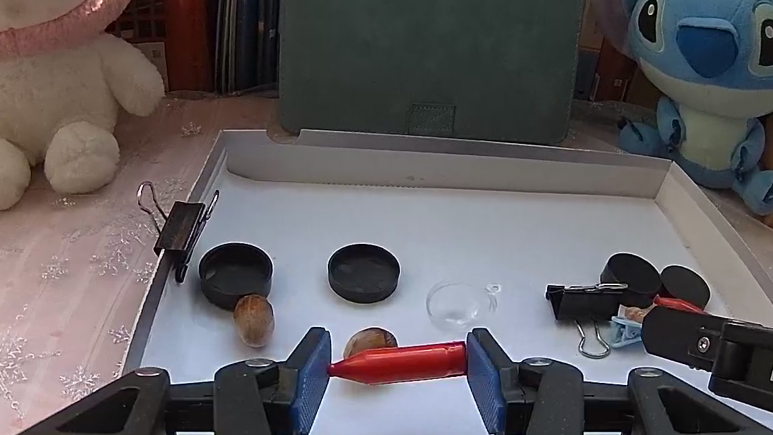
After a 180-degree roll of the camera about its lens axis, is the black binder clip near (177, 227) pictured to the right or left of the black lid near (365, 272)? Right.
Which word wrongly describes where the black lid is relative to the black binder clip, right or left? Left.
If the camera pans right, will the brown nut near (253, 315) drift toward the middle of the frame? No.
